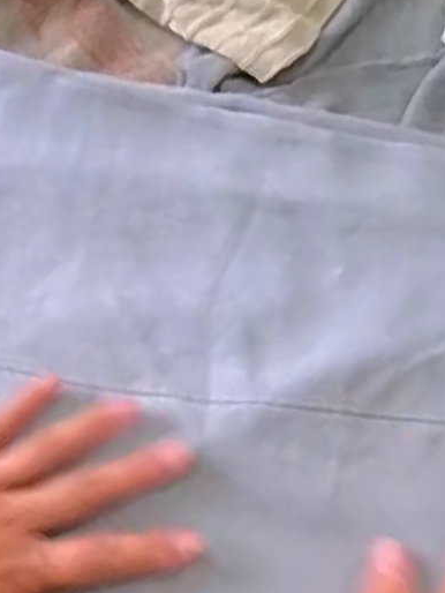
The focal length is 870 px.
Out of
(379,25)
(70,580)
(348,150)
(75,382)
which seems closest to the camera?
(70,580)

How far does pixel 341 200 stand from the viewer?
473 mm

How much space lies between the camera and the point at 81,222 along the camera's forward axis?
0.469 meters

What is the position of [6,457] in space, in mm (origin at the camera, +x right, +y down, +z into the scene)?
(-100, 74, 404)

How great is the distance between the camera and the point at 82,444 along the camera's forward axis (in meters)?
0.411

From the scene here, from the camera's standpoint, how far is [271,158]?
18.85 inches

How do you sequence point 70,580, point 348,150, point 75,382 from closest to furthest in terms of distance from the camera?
point 70,580 → point 75,382 → point 348,150

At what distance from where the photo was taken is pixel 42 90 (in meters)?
0.490

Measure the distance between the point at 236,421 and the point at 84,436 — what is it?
0.242ft

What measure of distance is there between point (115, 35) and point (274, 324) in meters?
0.212

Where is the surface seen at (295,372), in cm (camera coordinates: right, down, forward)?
(3.7, 3.8, 44.3)

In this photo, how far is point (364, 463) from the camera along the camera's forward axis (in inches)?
17.20

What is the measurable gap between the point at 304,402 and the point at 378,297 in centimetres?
7.1

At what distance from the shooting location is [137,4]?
51.6 cm

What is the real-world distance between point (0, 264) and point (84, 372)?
0.078 m

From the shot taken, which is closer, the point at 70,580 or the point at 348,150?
the point at 70,580

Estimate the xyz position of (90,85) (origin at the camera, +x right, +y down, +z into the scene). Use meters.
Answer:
(-0.077, -0.122, 0.493)

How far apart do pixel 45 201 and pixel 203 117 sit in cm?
10.1

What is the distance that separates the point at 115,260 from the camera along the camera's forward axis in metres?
0.464

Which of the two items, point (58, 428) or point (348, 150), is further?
point (348, 150)

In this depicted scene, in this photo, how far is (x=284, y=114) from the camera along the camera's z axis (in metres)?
0.498

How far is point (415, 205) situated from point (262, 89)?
11.5 cm

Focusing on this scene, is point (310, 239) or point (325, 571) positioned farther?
point (310, 239)
